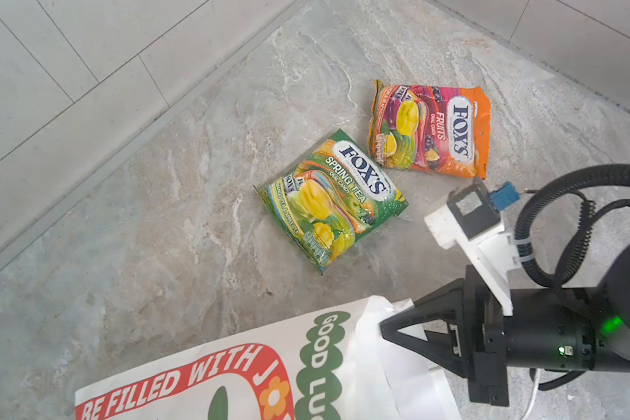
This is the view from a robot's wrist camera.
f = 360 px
**Could you tell me whether the green-yellow snack pouch at column 334, row 198 would fit into a gap 300mm wide? (Y/N)**
Y

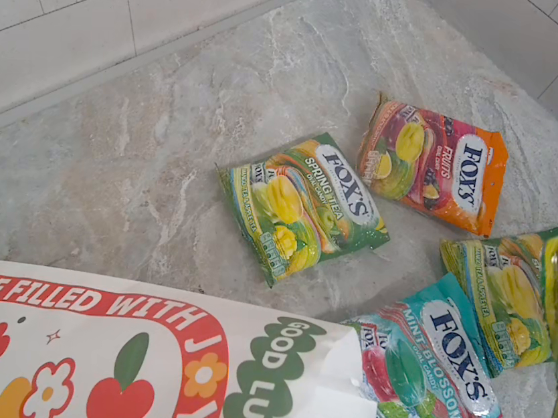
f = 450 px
**Could you tell me whether the orange pouch at column 431, row 162 would fit into a gap 100mm wide? (Y/N)**
N

